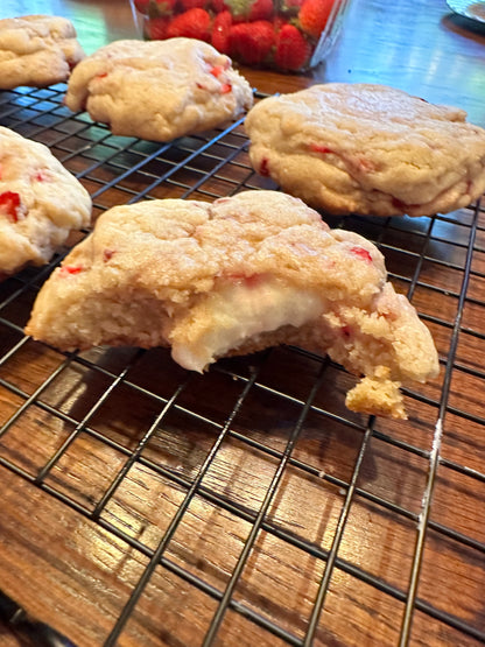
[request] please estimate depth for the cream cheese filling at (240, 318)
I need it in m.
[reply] Its depth is about 0.142m.
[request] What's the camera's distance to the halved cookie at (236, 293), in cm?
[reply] Maybe 14.3cm.
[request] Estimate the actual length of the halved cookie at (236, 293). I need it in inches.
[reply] 3.1in or so.
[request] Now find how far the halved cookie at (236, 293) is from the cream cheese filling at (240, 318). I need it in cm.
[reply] Best guess: 0.6cm.
